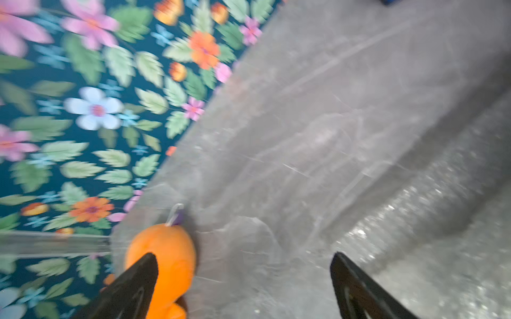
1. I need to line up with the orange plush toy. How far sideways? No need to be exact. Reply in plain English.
I need to move sideways to line up with the orange plush toy, and the move is 135 millimetres left.
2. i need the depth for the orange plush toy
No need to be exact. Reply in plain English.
The distance between the camera and the orange plush toy comes out to 298 millimetres.
